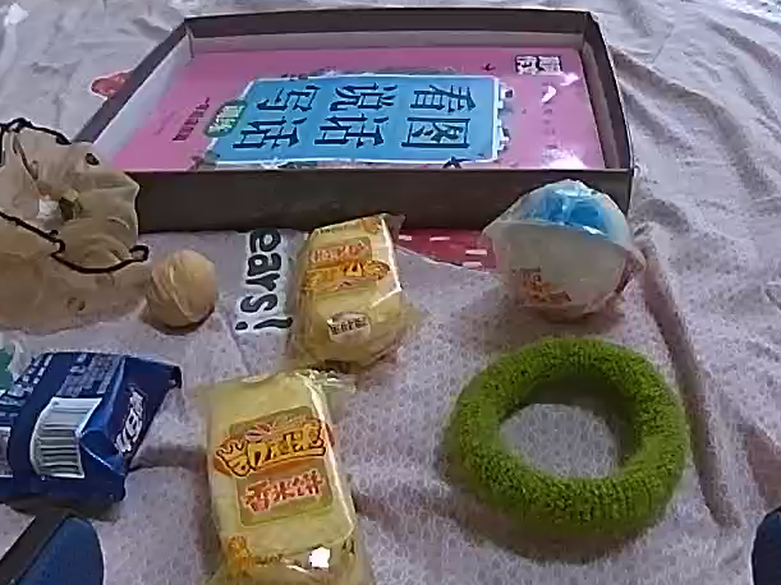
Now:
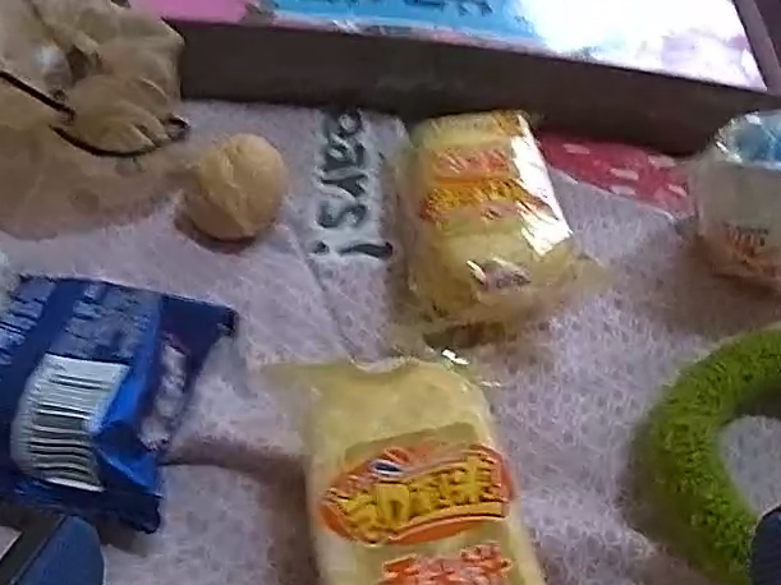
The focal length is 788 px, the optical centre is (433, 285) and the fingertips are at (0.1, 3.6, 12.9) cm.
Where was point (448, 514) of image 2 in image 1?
[288, 457]
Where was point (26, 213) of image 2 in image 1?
[33, 317]
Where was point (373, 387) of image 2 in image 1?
[250, 391]
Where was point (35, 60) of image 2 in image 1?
[35, 208]
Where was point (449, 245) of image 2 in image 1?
[315, 308]
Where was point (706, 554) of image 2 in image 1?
[488, 493]
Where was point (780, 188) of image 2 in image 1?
[540, 236]
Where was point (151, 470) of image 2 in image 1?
[119, 465]
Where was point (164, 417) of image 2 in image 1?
[130, 435]
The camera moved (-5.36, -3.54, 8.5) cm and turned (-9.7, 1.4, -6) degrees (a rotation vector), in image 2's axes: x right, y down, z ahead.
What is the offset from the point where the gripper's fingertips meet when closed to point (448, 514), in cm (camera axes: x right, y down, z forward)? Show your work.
Match in image 1: (288, 457)
Lens distortion: small
Corrected for the turn = (288, 457) rotated by (9.7, -1.4, 6) degrees = (261, 305)
Shift in y = 305 − 514 = -209 px
Pixels from centre = 305 − 285 = 20 px
Depth = (focal length × move down − pixels from centre × move ahead) / shift = (788 × (-3.54) − 20 × 8.5) / (-209) = (-2789.52 − 170) / (-209) = -2959.52 / (-209) = 14.2 cm
Right of the camera ≈ 0.3 cm
Down from the camera ≈ 4.3 cm
From the fingertips = (right, down, depth) − fingertips = (0.3, 4.3, 14.2) − (0.1, 3.6, 12.9) = (0.2, 0.7, 1.3) cm
Between the fingers? maybe
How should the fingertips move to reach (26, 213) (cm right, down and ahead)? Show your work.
Match in image 1: (33, 317)
Lens distortion: too large to triangulate
Depth ≈ 23.1 cm
Right of the camera ≈ -13.2 cm
Down from the camera ≈ -2.3 cm
From the fingertips = (right, down, depth) − fingertips = (-13.2, -2.3, 23.1) − (0.1, 3.6, 12.9) = (-13.3, -5.9, 10.2) cm
Between the fingers? no
